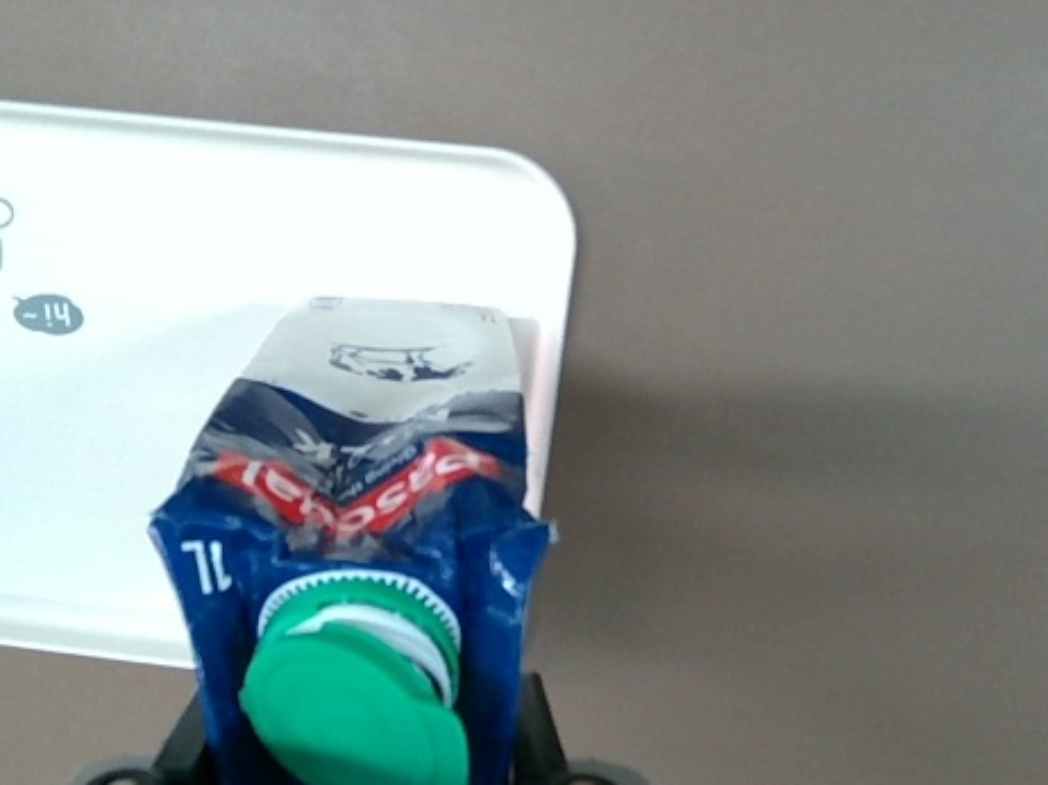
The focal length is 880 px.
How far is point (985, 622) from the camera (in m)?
0.359
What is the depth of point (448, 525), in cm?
13.1
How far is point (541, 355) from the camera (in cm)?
33.8
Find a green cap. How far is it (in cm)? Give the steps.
Pixel: (348, 695)
Opposite edges: (241, 691), (454, 691)
Span in the image = 454 − 241 = 213 px
Real span ≈ 3.0 cm
Depth = focal length × real span ÷ span in the image = 880 × 3.0 ÷ 213 = 12.4 cm
